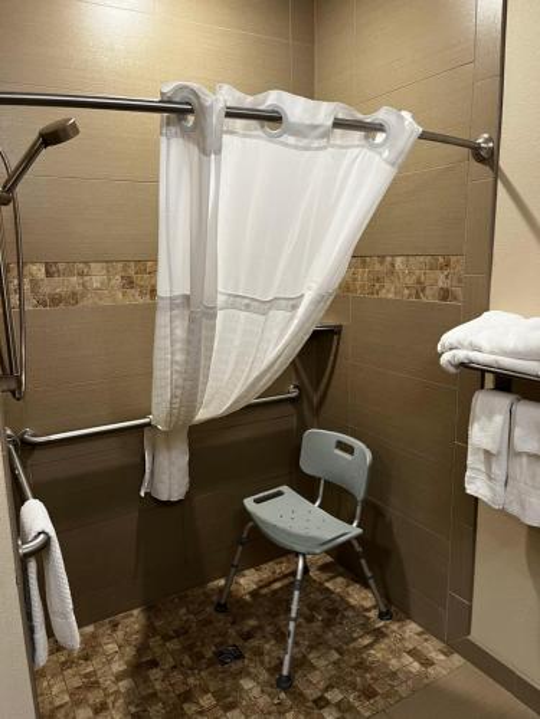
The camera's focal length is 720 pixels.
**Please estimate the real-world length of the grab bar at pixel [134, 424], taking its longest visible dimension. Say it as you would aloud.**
Three feet.

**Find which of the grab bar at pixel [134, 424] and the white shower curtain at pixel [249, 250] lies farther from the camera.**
The grab bar.

